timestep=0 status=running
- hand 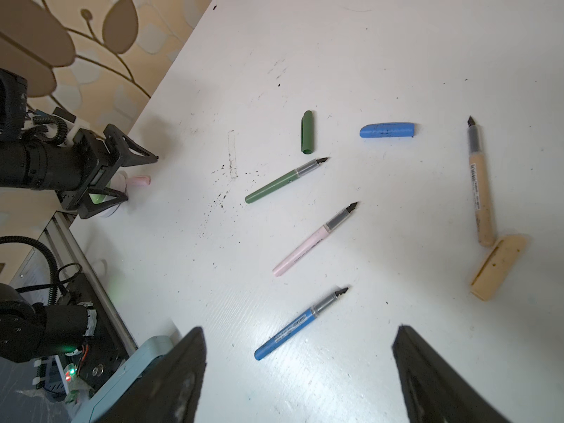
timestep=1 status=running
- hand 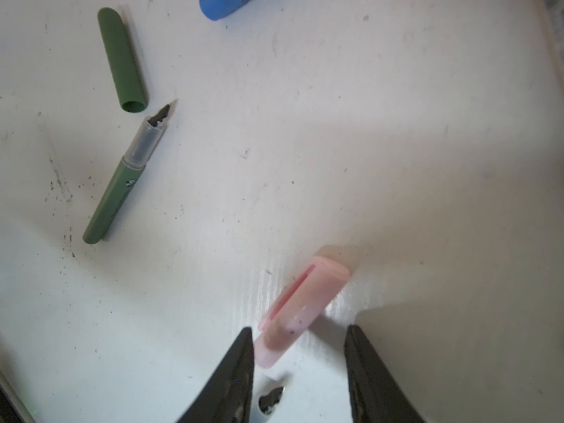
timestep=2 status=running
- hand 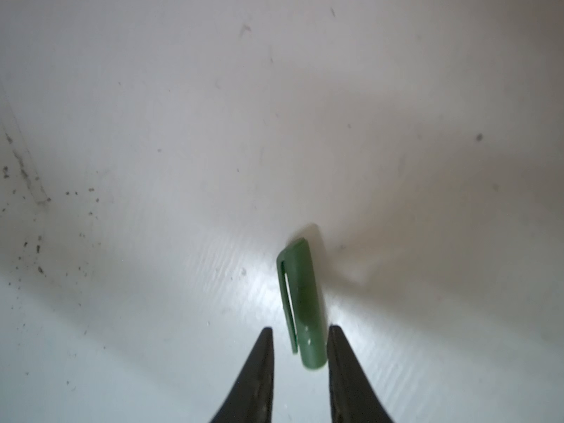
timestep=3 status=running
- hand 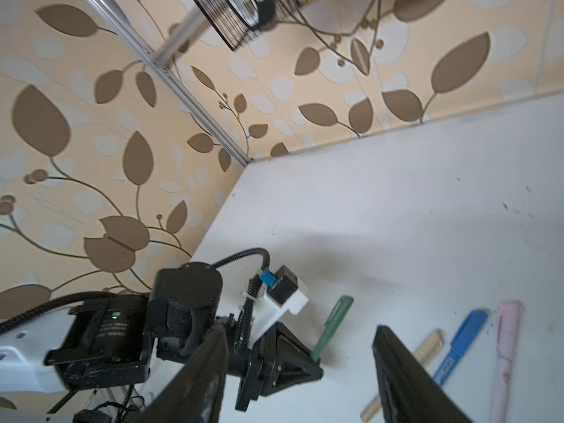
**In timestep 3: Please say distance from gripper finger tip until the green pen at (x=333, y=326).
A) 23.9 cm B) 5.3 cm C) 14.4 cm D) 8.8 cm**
A

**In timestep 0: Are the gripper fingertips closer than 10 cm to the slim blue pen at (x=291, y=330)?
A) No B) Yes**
A

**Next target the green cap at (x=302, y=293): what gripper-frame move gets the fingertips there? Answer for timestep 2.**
right by 0.2 cm, up by 0.1 cm, forward by 2.2 cm

